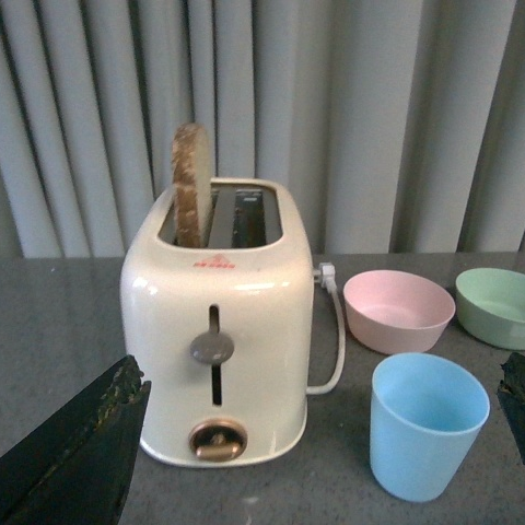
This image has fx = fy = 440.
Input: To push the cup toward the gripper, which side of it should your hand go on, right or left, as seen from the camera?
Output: right
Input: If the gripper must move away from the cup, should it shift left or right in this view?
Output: left
